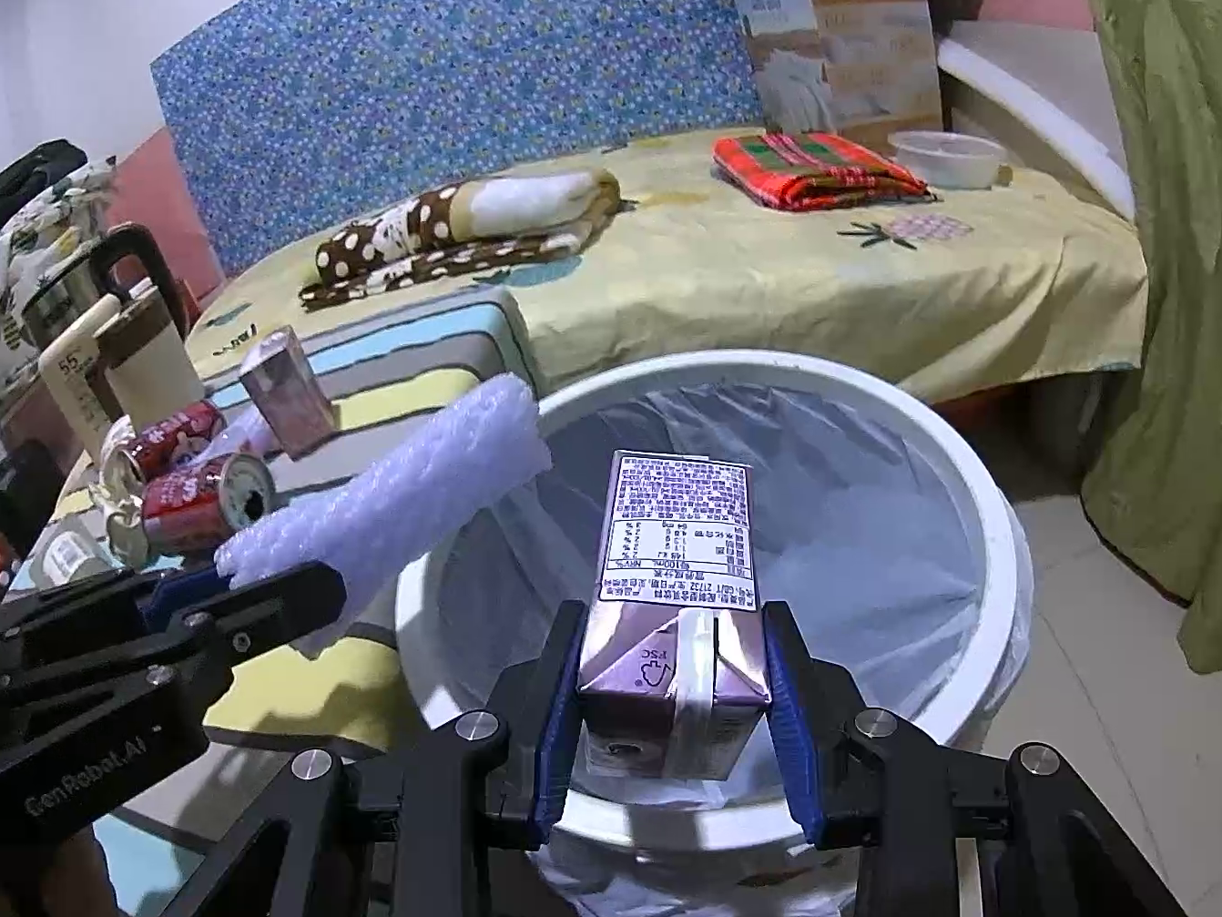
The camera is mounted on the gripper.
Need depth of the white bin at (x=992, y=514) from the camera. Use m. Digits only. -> 0.185
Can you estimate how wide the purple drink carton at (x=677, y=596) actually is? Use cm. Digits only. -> 3.3
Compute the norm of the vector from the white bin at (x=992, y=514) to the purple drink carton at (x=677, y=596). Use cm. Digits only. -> 14.2
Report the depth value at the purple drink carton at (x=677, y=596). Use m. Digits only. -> 0.109
